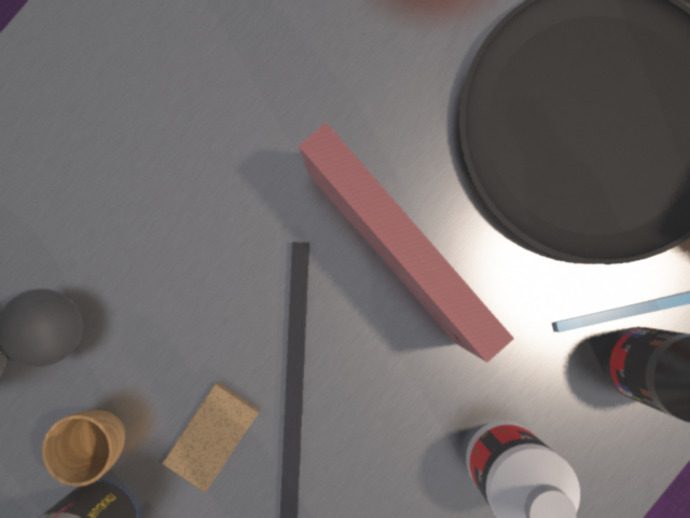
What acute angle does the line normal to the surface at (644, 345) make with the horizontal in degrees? 0 deg.
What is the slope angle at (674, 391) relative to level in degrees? 55 deg.
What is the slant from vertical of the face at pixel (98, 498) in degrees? 0 deg.
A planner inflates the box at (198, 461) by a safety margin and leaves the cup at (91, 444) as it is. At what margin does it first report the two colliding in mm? 34 mm.
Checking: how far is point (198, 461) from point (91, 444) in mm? 93 mm.
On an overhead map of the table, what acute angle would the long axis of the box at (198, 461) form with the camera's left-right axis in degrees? 56 deg.
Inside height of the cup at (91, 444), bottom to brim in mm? 49 mm.
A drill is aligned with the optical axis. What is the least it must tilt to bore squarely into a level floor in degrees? 2 deg.
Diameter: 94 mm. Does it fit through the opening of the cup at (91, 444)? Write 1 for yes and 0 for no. 0
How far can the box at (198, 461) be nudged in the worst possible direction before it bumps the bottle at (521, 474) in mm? 177 mm.
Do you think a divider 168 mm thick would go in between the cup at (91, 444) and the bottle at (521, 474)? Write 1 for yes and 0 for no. 1
